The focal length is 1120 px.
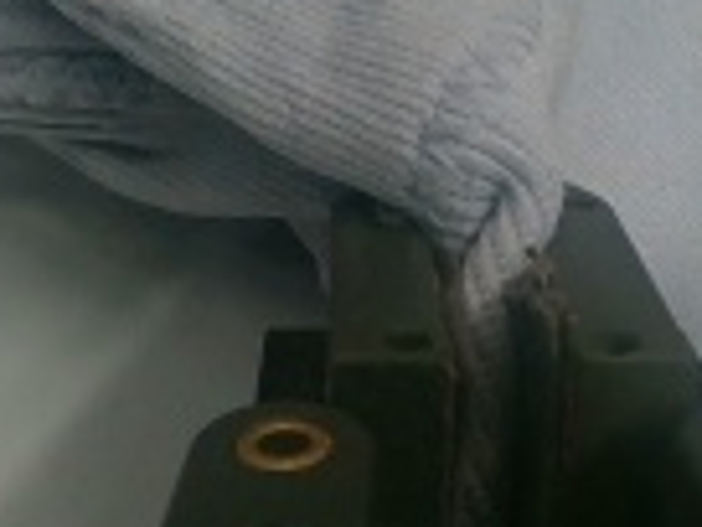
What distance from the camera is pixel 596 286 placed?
0.295 ft

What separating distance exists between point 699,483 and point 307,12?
5.4cm

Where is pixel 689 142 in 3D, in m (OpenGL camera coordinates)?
(0.043, 0.015, -0.142)

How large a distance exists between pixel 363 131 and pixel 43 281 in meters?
0.06

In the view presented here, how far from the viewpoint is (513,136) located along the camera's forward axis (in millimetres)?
98

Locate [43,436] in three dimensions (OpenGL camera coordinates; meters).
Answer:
(-0.036, -0.020, -0.134)

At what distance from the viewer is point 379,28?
100 mm

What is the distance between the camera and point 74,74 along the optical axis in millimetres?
112

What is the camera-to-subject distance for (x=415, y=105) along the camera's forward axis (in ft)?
0.32

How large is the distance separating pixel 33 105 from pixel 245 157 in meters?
0.02

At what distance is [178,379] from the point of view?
0.14 meters

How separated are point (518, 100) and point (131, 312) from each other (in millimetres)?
63

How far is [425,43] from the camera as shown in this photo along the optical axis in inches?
3.91

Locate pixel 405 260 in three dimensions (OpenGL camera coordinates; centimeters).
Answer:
(0.5, 0.0, -9.5)

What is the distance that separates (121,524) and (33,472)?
0.01m

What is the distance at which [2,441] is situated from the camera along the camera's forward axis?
0.437ft

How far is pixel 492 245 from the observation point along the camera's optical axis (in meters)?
0.10
